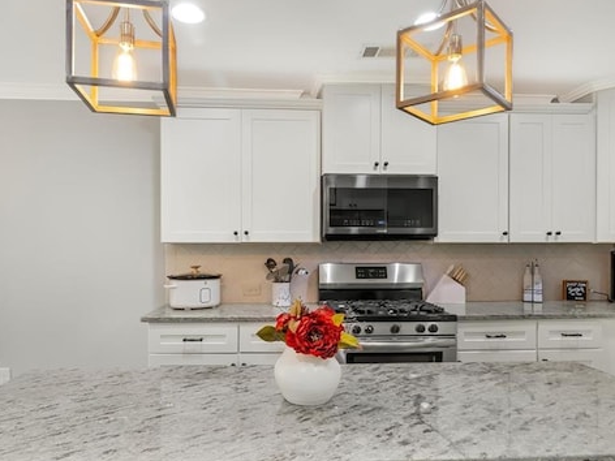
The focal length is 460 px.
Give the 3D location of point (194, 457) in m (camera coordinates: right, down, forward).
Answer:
(-0.26, 0.52, 1.03)

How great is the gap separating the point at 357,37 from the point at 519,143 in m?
1.53

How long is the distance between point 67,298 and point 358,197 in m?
2.30

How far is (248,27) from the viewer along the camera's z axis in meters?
2.51

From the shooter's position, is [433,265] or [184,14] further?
[433,265]

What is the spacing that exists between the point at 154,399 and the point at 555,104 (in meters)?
3.34

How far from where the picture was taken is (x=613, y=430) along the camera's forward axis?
1.22m

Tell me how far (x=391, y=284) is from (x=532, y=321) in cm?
97

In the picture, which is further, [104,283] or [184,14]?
[104,283]

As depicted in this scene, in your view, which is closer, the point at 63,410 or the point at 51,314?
the point at 63,410

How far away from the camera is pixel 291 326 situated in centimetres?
132

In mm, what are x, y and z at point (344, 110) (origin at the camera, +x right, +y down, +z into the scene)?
(252, -829, 3223)

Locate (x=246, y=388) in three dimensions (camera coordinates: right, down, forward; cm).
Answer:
(-20, 53, 153)

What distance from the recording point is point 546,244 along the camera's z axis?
372 centimetres

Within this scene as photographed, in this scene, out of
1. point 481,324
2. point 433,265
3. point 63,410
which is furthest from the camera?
point 433,265

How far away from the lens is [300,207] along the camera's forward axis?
325cm

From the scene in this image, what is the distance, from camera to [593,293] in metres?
3.74

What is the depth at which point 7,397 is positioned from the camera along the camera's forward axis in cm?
140

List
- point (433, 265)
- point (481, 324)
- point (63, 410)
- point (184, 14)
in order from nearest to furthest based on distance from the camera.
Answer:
1. point (63, 410)
2. point (184, 14)
3. point (481, 324)
4. point (433, 265)

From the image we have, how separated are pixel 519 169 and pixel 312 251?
1.60m

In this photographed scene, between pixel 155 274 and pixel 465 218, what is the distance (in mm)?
2330

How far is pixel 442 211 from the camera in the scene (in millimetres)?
3349

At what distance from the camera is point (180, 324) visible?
113 inches
